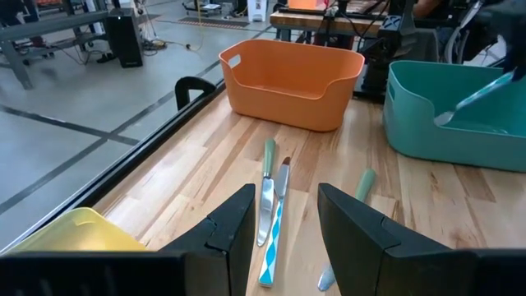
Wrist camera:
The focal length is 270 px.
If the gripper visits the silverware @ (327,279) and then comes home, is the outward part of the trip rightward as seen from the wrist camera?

Yes.

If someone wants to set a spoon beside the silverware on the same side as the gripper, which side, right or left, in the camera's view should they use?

Left.

